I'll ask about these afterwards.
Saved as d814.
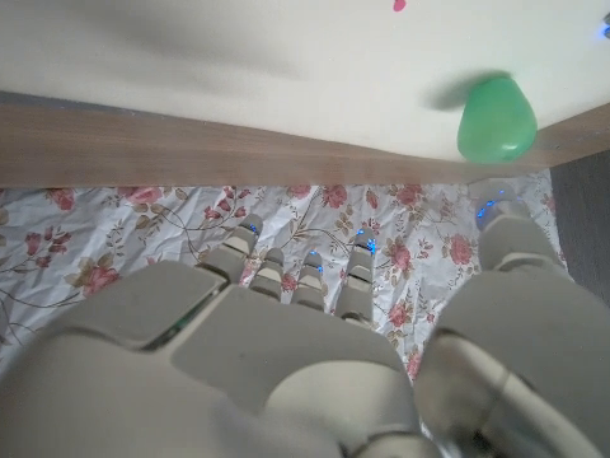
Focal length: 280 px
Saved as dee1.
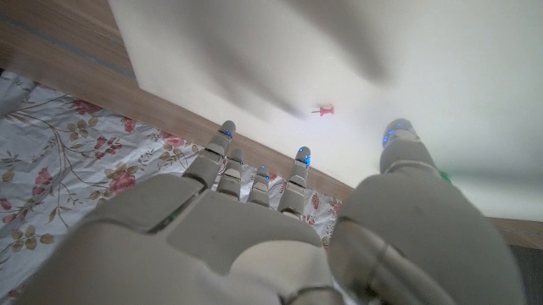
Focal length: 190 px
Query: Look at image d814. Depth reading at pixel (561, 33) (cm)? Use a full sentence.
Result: The camera's distance to pixel (561, 33) comes out to 22 centimetres.
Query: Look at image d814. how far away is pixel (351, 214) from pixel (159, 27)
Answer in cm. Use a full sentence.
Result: The distance separating pixel (159, 27) and pixel (351, 214) is roughly 51 centimetres.
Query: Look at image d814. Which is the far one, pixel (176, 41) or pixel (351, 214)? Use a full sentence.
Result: When pixel (176, 41) and pixel (351, 214) are compared by camera distance, the farther is pixel (351, 214).
